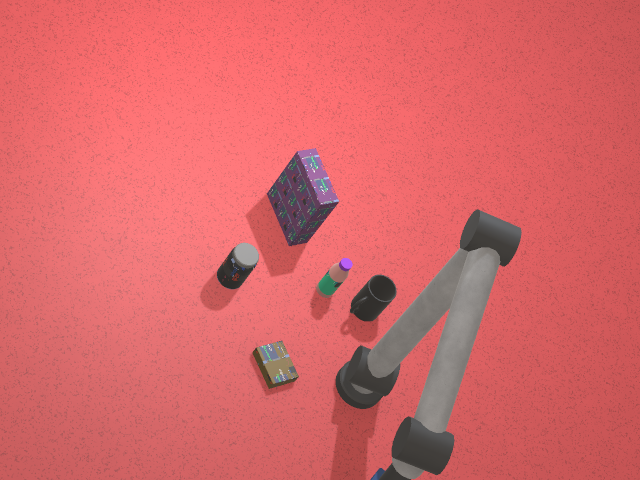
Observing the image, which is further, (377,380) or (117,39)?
(117,39)

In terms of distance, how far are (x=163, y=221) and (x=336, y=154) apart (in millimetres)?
553

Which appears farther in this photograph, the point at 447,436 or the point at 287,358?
the point at 287,358

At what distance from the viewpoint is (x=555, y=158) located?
4.991 meters

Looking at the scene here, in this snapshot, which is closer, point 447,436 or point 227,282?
point 447,436

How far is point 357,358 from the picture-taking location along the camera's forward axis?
14.028ft

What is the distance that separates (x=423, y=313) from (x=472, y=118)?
3.447ft

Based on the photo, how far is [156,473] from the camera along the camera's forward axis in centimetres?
404.5

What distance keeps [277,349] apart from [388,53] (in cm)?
104.3

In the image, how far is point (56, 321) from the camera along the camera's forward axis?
4.135 m

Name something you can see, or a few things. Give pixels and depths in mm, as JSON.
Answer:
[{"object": "jar", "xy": [238, 266], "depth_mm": 4276}, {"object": "bottle", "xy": [334, 278], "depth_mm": 4385}]

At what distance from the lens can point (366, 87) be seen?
4849 mm

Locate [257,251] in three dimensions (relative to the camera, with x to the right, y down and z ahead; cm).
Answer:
(-14.8, 2.7, 429.7)

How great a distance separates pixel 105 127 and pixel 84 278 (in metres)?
0.435

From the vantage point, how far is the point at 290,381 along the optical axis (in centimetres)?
428.8

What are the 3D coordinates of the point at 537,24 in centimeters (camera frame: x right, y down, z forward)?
(62.7, -62.1, 522.3)

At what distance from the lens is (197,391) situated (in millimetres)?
4189

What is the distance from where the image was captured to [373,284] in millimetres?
4460
